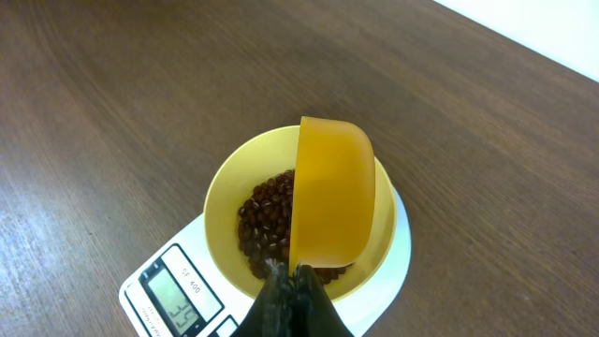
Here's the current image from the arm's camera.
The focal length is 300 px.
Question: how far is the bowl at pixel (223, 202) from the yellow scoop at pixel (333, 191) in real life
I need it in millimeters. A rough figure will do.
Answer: 120

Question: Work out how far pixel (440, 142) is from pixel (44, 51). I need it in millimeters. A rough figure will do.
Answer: 513

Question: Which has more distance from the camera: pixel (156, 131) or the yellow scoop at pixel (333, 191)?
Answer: pixel (156, 131)

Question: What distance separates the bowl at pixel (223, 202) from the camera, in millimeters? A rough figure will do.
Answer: 207

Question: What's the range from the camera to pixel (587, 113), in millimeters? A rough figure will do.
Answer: 306

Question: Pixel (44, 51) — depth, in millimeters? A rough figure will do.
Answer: 407

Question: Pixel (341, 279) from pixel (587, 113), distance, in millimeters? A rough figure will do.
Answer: 314

